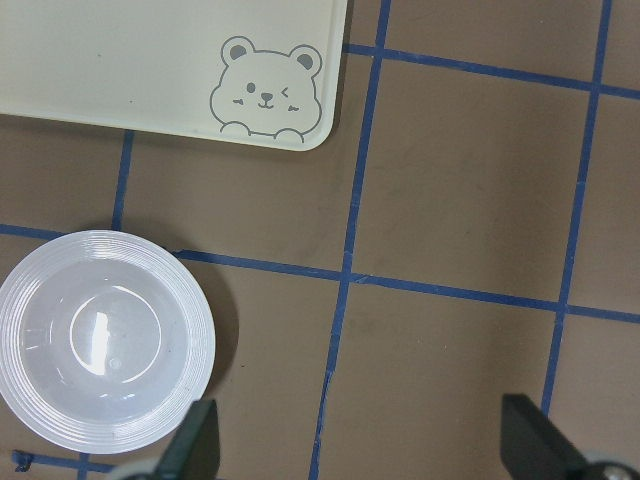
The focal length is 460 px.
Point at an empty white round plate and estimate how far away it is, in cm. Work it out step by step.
Position in the image: (20, 341)
Endpoints: (106, 231), (106, 453)
Size in the image = 453 - 231 = 222 px
Physical size ≈ 22.6 cm
Distance from the camera = focal length × physical size / size in the image = 460 × 22.6 / 222 = 46.8 cm
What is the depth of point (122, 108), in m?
0.480
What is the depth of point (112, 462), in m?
0.495
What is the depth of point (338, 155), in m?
0.490
